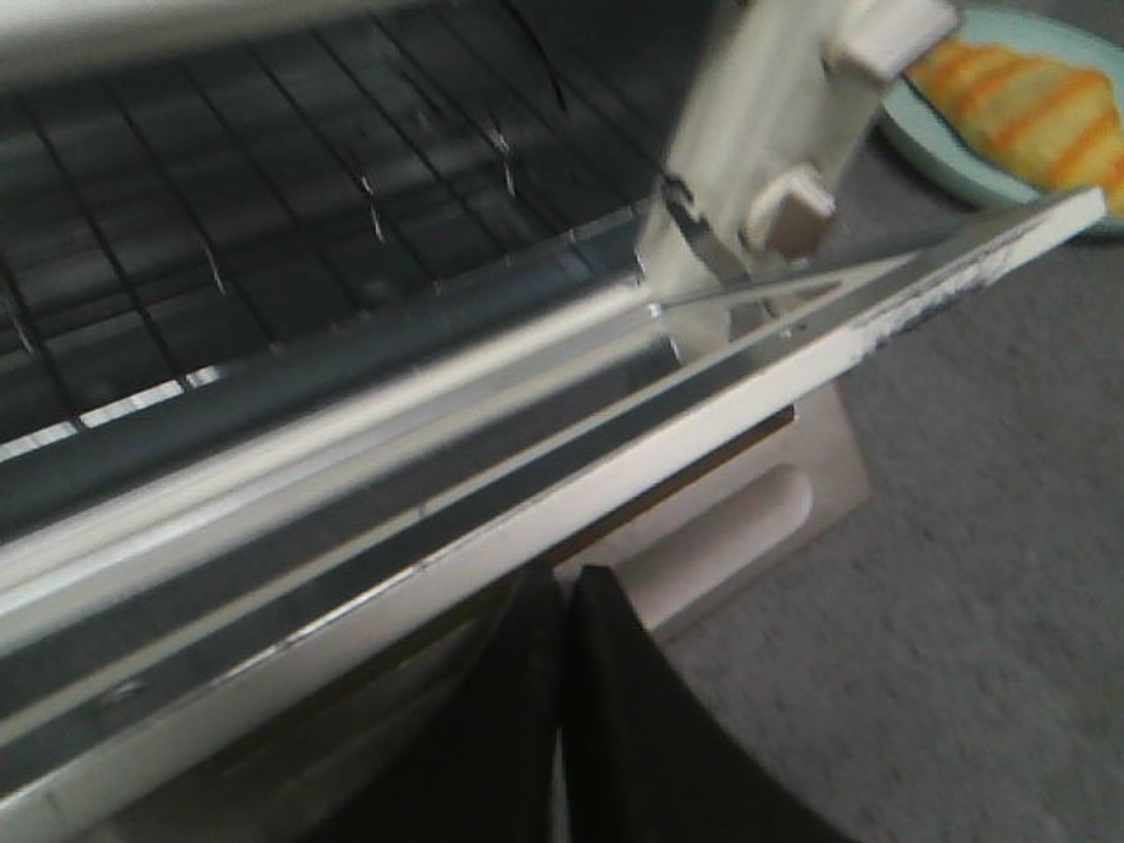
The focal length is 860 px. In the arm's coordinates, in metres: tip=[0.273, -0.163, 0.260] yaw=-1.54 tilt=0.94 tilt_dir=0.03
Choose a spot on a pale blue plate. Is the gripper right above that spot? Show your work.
Pale blue plate: pixel (915, 127)
Going straight down, the gripper lands at: (540, 800)
Error right in the picture ≈ 0.178 m
Error up in the picture ≈ 0.307 m
Picture right, in the arm's axes = (cos(yaw), sin(yaw)) = (cos(-1.54), sin(-1.54)) = (0.031, -1.000)
Picture up, in the arm's axes = (-sin(yaw), cos(yaw)) = (1.000, 0.031)
Move = error right · picture right + error up · picture up = 0.178 · (0.031, -1.000) + 0.307 · (1.000, 0.031) = (0.313, -0.168) m
Target = tip + move = (0.273, -0.163) + (0.313, -0.168) = (0.586, -0.331) m
Length of the move = √(0.313² + (-0.168)²) = 0.355 m
Lined up (within 0.02 m)? 0.355 ≥ 0.02, so no
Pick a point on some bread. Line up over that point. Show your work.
Bread: pixel (1040, 115)
Going straight down, the gripper lands at: (540, 800)
Error right in the picture ≈ 0.242 m
Error up in the picture ≈ 0.318 m
Picture right, in the arm's axes = (cos(yaw), sin(yaw)) = (cos(-1.54), sin(-1.54)) = (0.031, -1.000)
Picture up, in the arm's axes = (-sin(yaw), cos(yaw)) = (1.000, 0.031)
Move = error right · picture right + error up · picture up = 0.242 · (0.031, -1.000) + 0.318 · (1.000, 0.031) = (0.326, -0.232) m
Target = tip + move = (0.273, -0.163) + (0.326, -0.232) = (0.599, -0.395) m
Length of the move = √(0.326² + (-0.232)²) = 0.400 m
Lined up before moving (within 0.02 m)? 0.400 ≥ 0.02, so no
